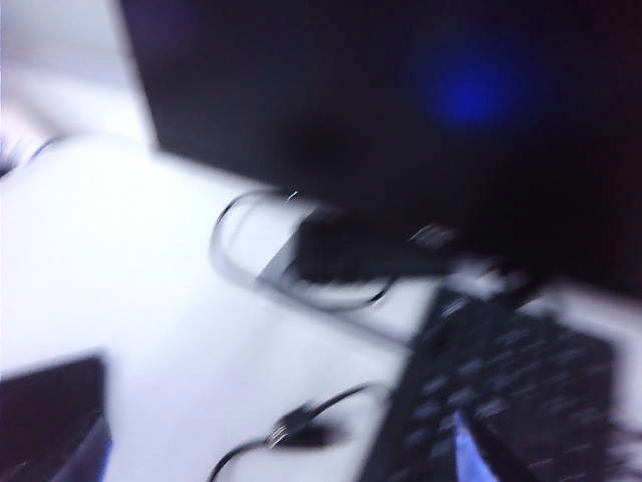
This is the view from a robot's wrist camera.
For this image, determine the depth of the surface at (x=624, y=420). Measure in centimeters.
Maybe 31.8 cm.
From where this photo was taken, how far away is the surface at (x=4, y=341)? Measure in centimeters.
Estimated at 38.4 cm.
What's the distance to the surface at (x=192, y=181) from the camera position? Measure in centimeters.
54.0 cm, roughly.
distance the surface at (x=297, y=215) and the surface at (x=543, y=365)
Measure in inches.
Just about 10.8 in.
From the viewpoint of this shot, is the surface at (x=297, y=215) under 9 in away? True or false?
false
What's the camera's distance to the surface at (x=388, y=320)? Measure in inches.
It's 15.4 in away.
